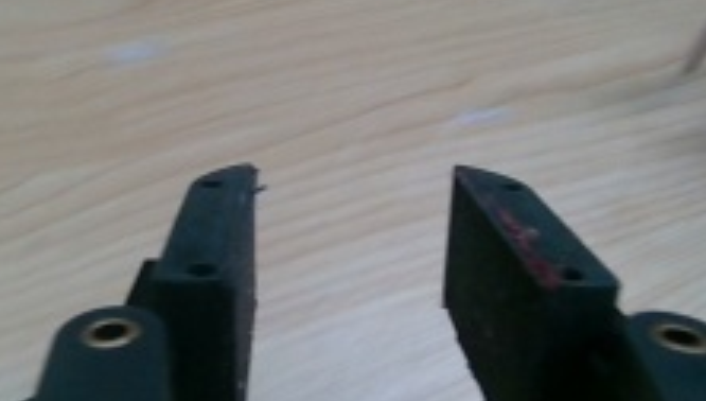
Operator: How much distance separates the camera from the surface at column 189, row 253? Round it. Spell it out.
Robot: eight centimetres
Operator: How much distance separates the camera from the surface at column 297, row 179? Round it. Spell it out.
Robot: twenty-one centimetres
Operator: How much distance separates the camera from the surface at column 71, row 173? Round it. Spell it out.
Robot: nineteen centimetres
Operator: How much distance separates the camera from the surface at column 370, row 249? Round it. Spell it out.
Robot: nineteen centimetres
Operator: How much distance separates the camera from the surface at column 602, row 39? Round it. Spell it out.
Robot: twenty-nine centimetres
